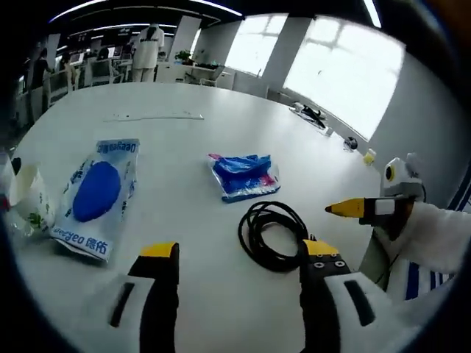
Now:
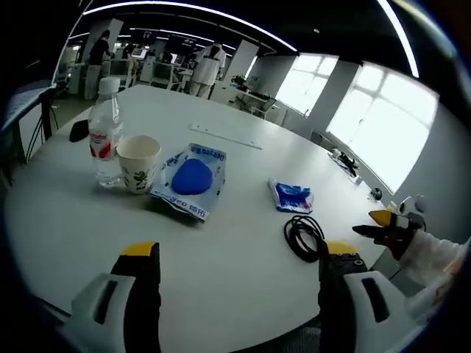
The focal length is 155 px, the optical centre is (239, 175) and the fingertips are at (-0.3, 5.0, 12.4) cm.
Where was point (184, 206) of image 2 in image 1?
[80, 243]
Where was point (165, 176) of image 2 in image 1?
[68, 201]
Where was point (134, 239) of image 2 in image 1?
out of view
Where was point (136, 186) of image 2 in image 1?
[40, 229]
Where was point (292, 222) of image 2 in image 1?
[249, 216]
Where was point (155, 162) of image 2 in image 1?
[40, 195]
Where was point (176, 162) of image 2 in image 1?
[80, 176]
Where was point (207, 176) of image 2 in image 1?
[114, 181]
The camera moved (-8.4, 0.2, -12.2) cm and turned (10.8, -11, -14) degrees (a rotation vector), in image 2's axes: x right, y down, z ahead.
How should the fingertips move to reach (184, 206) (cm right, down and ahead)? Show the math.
In image 1: (80, 243)
Lens distortion: too large to triangulate
Estimated depth ≈ 22.6 cm
Right of the camera ≈ -8.6 cm
Down from the camera ≈ 4.8 cm
Offset = (right, down, depth) - fingertips = (-8.6, 4.8, 22.6) - (-0.3, 5.0, 12.4) = (-8.3, -0.2, 10.2) cm
Would closing now pinch that exact spot? no
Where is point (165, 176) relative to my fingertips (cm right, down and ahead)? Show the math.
In image 1: (68, 201)
Lens distortion: too large to triangulate
Estimated depth ≈ 27.5 cm
Right of the camera ≈ -14.2 cm
Down from the camera ≈ 0.3 cm
Offset = (right, down, depth) - fingertips = (-14.2, 0.3, 27.5) - (-0.3, 5.0, 12.4) = (-13.9, -4.7, 15.1) cm
Would closing now pinch that exact spot? no
